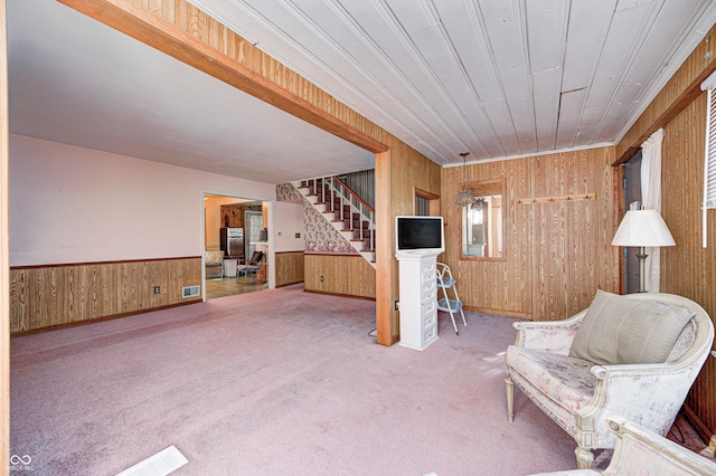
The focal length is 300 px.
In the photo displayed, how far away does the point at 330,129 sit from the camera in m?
2.78

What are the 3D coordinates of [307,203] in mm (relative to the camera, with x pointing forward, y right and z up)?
(7203, -1205, 808)

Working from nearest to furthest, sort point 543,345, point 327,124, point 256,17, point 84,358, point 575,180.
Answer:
point 256,17, point 543,345, point 327,124, point 84,358, point 575,180

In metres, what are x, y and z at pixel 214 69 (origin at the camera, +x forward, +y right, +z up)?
(1.75, -0.83, 0.97)

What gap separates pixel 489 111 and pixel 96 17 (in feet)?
9.69

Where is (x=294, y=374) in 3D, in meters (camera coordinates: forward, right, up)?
(2.74, -0.57, -1.23)

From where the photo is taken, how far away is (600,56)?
2.08m

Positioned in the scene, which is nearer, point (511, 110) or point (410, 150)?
point (511, 110)

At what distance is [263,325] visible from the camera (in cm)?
425

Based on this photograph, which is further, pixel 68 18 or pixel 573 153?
pixel 573 153

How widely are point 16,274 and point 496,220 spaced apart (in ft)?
22.0

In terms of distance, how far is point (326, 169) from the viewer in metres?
5.75

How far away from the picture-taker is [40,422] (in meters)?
2.04

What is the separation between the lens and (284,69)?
2.13 m

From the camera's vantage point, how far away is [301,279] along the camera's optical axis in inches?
323

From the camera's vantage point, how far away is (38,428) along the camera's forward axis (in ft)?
6.52

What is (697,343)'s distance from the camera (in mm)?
1523

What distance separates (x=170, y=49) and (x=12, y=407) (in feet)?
9.08

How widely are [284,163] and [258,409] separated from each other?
13.1 feet

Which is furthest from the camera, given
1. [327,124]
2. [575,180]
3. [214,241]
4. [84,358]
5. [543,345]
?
[214,241]

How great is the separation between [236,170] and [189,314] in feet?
8.85

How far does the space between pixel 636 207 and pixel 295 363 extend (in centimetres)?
387

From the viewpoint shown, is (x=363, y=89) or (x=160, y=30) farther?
(x=363, y=89)
